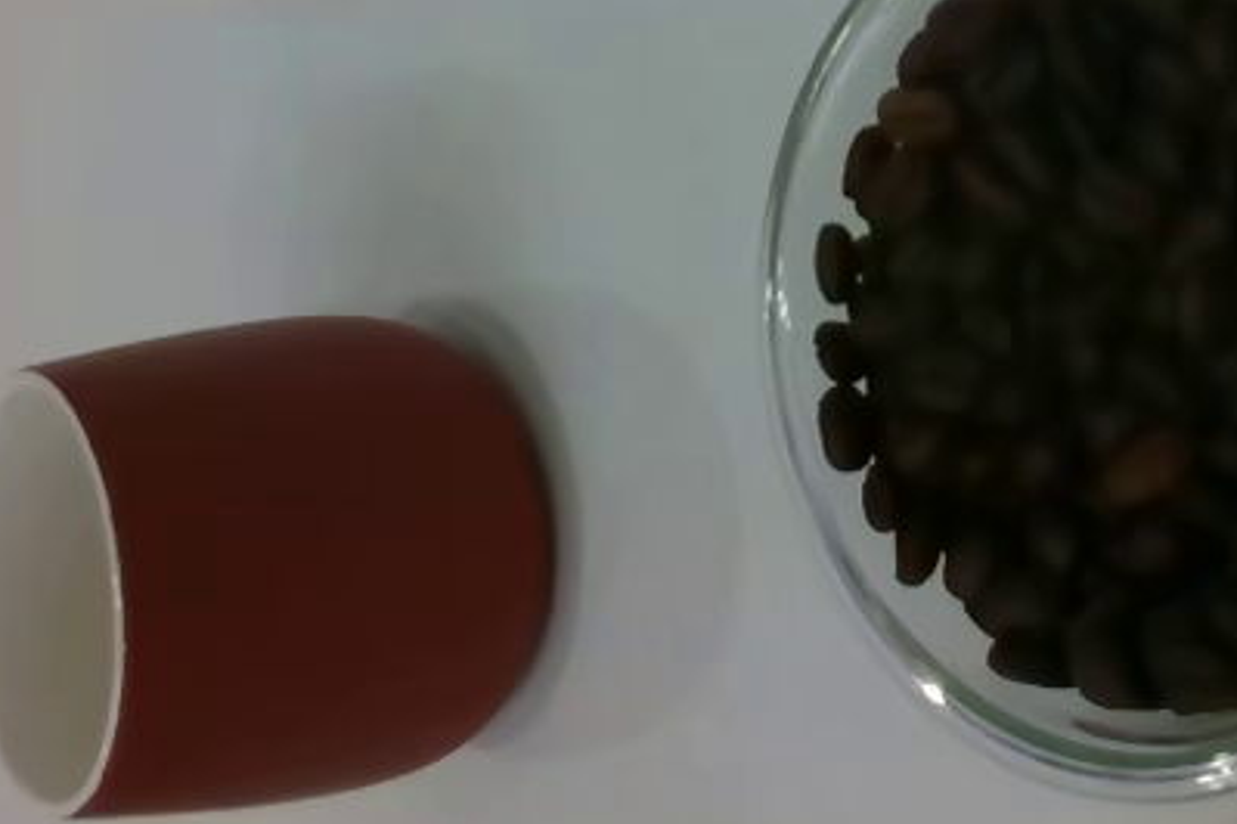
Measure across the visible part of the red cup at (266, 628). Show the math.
Actual size ≈ 8.8 cm
Edges: (217, 329), (295, 797)
Size in the image = √((295 − 217)² + (797 − 329)²) = 474 px
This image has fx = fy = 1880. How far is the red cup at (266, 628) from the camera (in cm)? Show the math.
Distance = focal length × actual size / size in the image = 1880 × 8.8 / 474 = 34.9 cm
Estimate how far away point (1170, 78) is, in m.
0.18
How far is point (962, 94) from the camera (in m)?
0.20
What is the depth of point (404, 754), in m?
0.36
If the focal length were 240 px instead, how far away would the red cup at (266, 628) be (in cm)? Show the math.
Distance = focal length × actual size / size in the image = 240 × 8.8 / 474 = 4.5 cm
